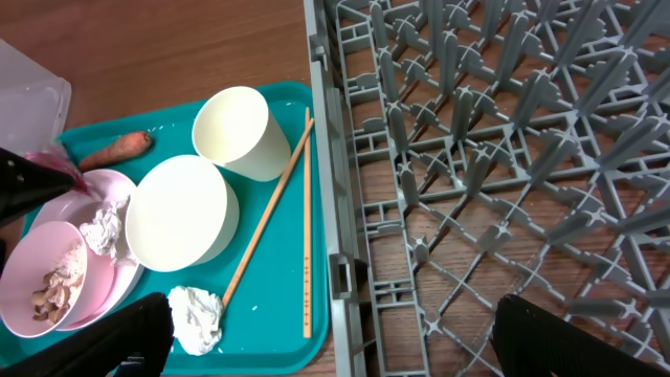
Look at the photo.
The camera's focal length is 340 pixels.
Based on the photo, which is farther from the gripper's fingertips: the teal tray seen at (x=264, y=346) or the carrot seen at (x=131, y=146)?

carrot

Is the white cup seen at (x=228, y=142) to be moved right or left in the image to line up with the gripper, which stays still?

right

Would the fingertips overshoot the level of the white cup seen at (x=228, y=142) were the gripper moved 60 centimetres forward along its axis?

Yep.

